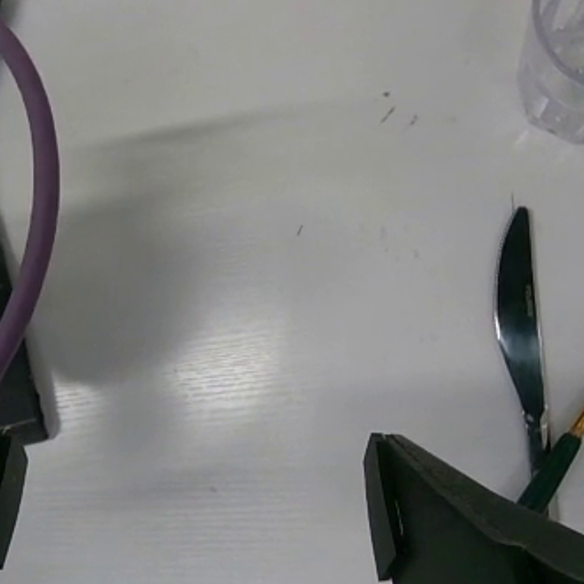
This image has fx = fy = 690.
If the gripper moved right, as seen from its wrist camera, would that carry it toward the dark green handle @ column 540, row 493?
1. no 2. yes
2

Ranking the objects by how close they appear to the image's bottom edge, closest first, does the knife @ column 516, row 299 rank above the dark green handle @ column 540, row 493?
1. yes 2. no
2

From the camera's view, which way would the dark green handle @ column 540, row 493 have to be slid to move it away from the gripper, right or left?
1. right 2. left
1

